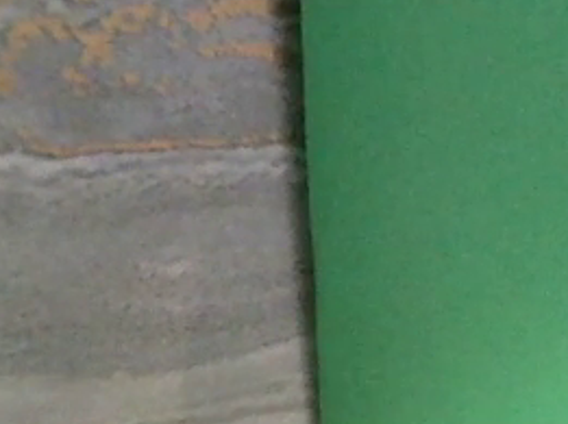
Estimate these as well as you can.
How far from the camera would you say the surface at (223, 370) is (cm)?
approximately 6.9 centimeters
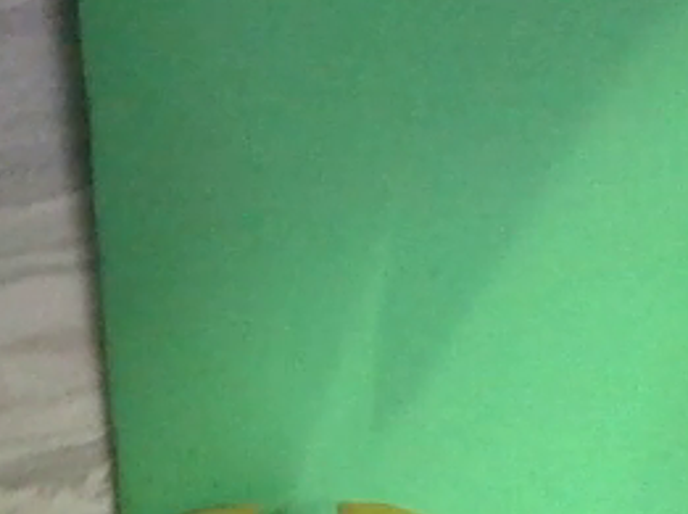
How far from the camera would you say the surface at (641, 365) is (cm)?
approximately 12.4 centimeters
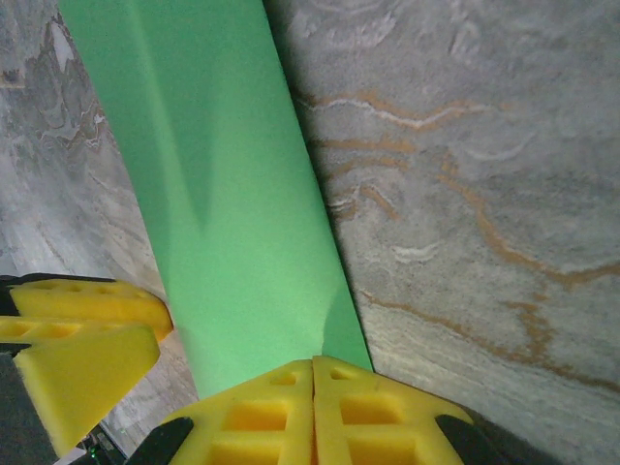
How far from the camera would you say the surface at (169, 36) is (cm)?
approximately 9.4 centimeters
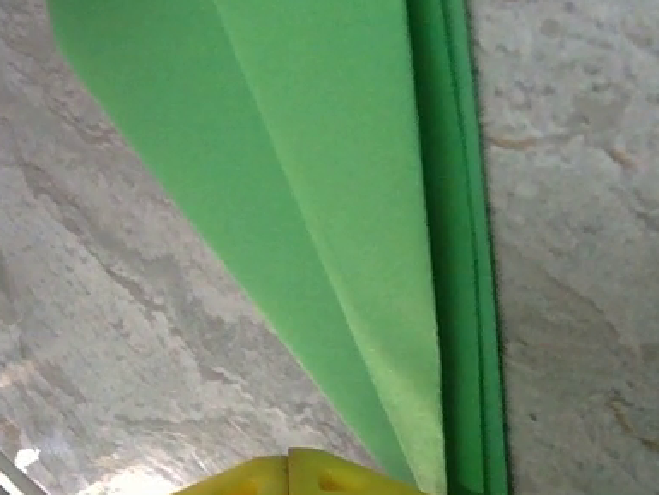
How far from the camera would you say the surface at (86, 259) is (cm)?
approximately 15.8 centimeters
